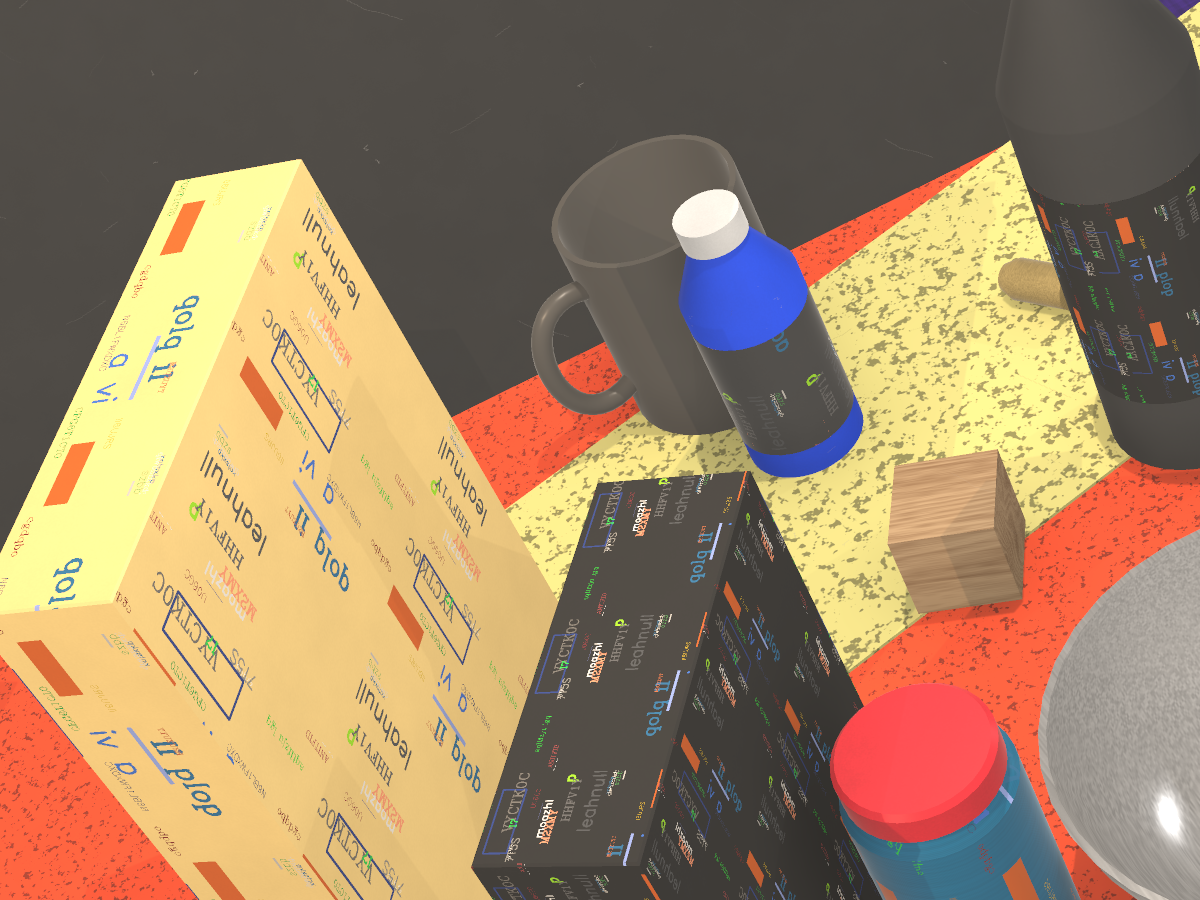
**Question:** Estimate, in the real 3D scene, the distance from the bottle at pixel 763,340 to the box at pixel 678,716. (Unit: centimetres) Just the number.
**Answer:** 33.9

**Question:** Need to know the nearer one: the spot at 975,723 or the bottle at pixel 763,340.
**Answer:** spot at 975,723

**Question:** camera to the box at pixel 678,716 distance pls
(Unit: centimetres) Just the number.
**Answer:** 80.8

**Question:** How far from the camera would you say the jar at pixel 943,801 is (centimetres)? Just the number.
**Answer:** 84.8

**Question:** farther from camera: the block at pixel 957,532 than the spot at 397,294?
**Answer:** no

**Question:** Which one is closer up, the spot at 791,95 or the spot at 1023,378?
**Answer:** spot at 1023,378

**Question:** Estimate depth: the spot at 866,696. (Unit: centimetres) Just the number.
**Answer:** 106.9

**Question:** how far away is the spot at 1158,270 from the camera in this shot
(Unit: centimetres) Just the number.
**Answer:** 101.3

